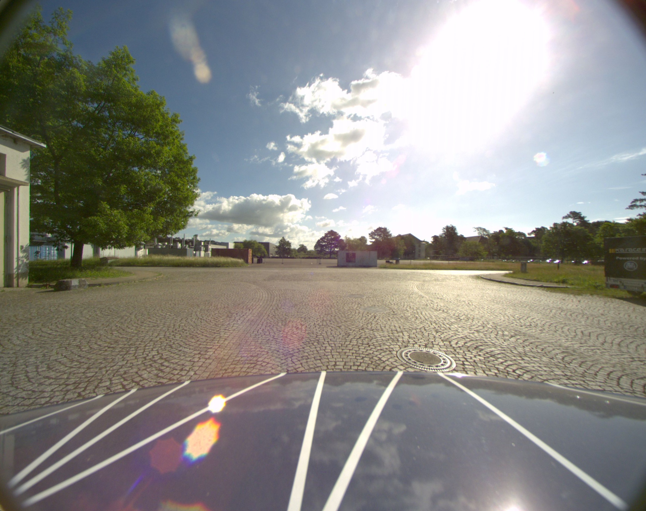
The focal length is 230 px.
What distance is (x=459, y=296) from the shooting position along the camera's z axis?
30.7 feet

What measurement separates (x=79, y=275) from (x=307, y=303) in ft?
41.2

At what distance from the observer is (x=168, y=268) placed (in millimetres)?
26075

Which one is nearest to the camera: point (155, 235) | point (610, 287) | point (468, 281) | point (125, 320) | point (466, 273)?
point (125, 320)

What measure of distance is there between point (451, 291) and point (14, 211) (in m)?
17.9

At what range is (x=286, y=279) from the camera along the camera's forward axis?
1520 cm

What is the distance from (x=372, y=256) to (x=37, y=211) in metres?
33.1

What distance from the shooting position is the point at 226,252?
123 feet

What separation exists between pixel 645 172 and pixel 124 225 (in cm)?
10130

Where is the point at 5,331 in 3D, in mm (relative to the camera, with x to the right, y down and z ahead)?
(-6322, 1458, 4493)

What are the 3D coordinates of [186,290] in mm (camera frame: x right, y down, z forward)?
(-6211, 1451, 10184)

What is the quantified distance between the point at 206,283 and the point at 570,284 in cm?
1984

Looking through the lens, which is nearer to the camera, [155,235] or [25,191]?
[25,191]

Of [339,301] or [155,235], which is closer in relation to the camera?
[339,301]

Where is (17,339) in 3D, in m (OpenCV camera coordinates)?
(-5.60, 1.48, 4.15)

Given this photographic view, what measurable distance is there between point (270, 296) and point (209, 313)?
292cm

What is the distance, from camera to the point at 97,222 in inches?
412

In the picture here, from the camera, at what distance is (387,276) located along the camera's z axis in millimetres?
18139

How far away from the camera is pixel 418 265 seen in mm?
34705

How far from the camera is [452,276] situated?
19050 mm

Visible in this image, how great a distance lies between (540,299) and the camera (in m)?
8.74

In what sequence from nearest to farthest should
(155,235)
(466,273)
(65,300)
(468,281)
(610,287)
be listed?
(65,300) → (610,287) → (468,281) → (155,235) → (466,273)

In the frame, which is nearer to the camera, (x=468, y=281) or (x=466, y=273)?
(x=468, y=281)
